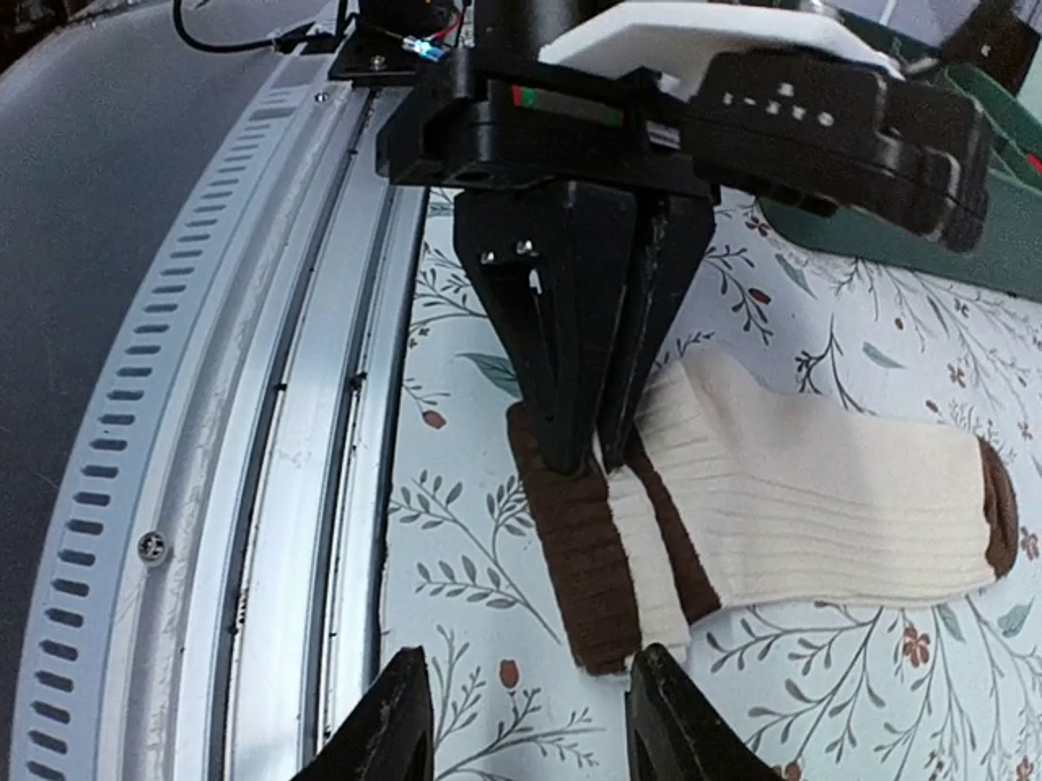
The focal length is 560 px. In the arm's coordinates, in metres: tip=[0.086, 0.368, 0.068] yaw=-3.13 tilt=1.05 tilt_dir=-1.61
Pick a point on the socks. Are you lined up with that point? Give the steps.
Socks: at (798, 490)
Where the gripper would land if lowered vertically: (512, 688)
Error right in the image: about 0.101 m
Error up in the image: about 0.059 m
Image right, in the arm's axes = (cos(yaw), sin(yaw)) = (cos(-3.13), sin(-3.13)) = (-1.000, -0.012)
Image up, in the arm's axes = (-sin(yaw), cos(yaw)) = (0.012, -1.000)
Move = error right * image right + error up * image up = 0.101 * (-1.000, -0.012) + 0.059 * (0.012, -1.000) = (-0.100, -0.060) m
Target = tip + move = (0.086, 0.368) + (-0.100, -0.060) = (-0.014, 0.308) m
Length of the move = sqrt((-0.100)^2 + (-0.060)^2) = 0.117 m
Lined up (within 0.02 m)? 0.117 >= 0.02, so no
